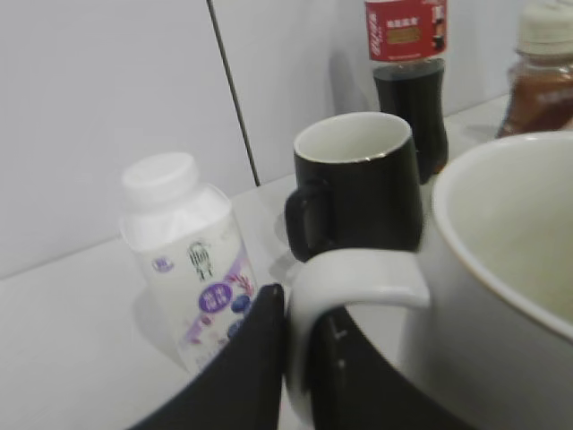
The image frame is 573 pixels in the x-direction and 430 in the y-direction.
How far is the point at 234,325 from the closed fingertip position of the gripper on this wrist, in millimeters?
144

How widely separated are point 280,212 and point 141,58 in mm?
174

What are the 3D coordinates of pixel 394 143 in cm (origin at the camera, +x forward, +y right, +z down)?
(30.2, 7.4, -3.8)

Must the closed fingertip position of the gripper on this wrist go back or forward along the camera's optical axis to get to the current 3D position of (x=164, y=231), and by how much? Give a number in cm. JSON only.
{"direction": "forward", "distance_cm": 9.8}

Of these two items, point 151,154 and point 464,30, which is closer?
point 151,154

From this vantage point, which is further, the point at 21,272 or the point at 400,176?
the point at 21,272

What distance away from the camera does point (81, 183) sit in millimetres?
385

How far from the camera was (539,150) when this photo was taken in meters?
0.12

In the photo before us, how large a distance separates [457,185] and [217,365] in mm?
71

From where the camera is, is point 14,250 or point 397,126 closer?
point 397,126

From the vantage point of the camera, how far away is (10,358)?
30.1 centimetres

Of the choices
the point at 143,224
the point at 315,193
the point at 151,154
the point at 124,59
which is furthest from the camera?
the point at 151,154

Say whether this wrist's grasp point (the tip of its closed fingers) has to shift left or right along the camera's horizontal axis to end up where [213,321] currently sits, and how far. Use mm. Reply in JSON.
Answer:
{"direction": "left", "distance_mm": 43}

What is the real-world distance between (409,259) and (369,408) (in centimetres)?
4.2

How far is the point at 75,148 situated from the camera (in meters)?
0.37

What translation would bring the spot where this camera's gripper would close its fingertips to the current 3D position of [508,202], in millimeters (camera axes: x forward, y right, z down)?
(3, 59, -31)

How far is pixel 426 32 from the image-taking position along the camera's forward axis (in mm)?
326

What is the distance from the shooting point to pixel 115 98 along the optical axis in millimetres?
370

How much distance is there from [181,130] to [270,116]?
0.285 ft

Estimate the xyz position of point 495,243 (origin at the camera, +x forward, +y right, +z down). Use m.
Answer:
(0.128, 0.060, 0.013)

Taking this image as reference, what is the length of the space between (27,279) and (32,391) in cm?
13.7

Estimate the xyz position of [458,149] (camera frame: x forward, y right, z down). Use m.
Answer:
(0.432, 0.168, -0.049)

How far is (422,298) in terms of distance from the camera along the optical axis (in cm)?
9.4

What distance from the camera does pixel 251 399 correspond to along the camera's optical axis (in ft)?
0.23

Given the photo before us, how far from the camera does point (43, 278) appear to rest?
0.38 meters

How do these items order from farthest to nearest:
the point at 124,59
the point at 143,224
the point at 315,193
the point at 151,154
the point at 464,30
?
the point at 464,30
the point at 151,154
the point at 124,59
the point at 315,193
the point at 143,224
